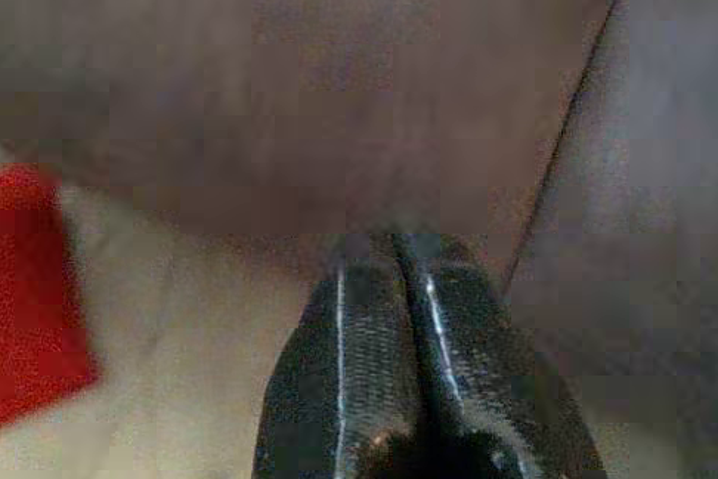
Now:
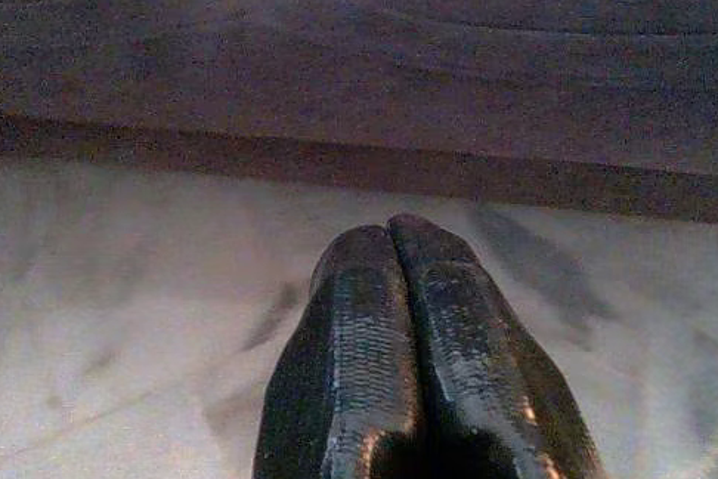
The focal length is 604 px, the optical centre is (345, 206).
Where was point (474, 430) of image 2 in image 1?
on the gripper
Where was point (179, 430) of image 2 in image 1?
out of view
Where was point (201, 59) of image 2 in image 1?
hidden
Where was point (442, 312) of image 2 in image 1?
on the gripper
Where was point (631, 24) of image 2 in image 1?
out of view
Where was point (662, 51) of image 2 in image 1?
out of view
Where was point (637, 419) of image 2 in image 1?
out of view
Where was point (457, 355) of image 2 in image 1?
on the gripper
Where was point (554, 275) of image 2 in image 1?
out of view
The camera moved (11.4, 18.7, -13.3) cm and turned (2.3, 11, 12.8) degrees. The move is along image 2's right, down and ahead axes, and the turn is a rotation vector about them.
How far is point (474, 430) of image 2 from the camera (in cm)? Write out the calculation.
In image 1: it moves with the camera, so can't triangulate
Depth ≈ 5.5 cm
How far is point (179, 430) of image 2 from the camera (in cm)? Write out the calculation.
In image 1: out of view, so can't triangulate
Depth ≈ 71.5 cm
